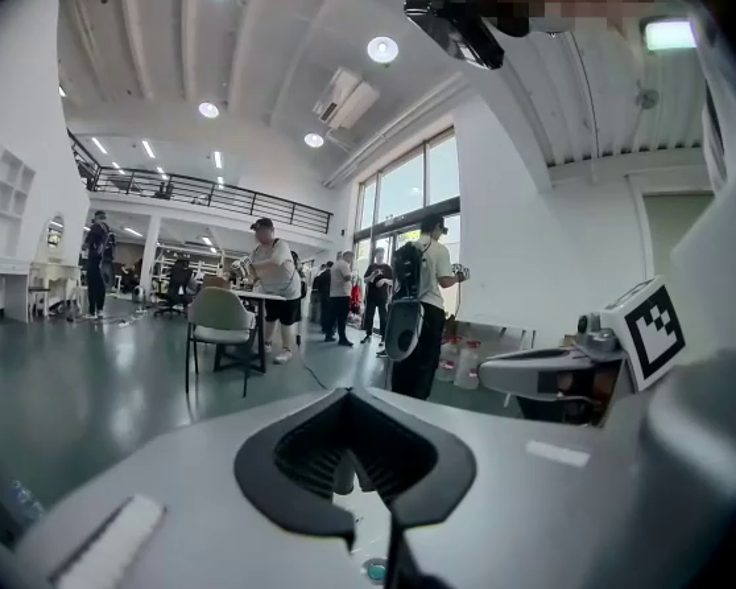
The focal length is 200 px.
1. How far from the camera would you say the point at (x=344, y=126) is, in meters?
4.46
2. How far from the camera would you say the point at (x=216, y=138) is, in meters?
4.22
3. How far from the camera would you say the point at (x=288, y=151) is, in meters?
5.66
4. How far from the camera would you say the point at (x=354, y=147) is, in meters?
5.30
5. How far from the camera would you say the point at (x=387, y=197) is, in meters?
5.07
